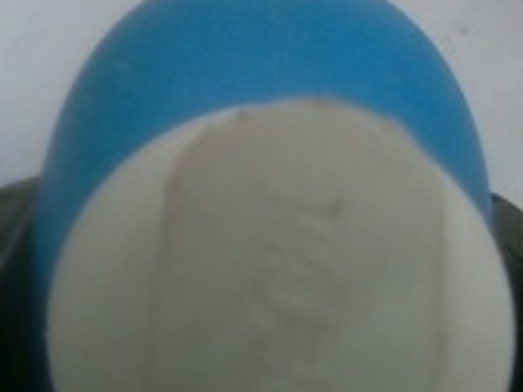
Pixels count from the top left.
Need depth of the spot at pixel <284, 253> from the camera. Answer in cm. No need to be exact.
The depth is 6 centimetres.
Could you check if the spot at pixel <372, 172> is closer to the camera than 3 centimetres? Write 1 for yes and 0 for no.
0
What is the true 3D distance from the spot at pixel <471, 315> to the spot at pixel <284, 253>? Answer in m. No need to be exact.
Looks like 0.02 metres.
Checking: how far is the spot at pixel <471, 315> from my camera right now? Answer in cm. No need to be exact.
7 centimetres, roughly.
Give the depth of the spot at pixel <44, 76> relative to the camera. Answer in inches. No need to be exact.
It's about 15 inches away.
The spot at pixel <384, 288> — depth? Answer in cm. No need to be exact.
The depth is 7 centimetres.
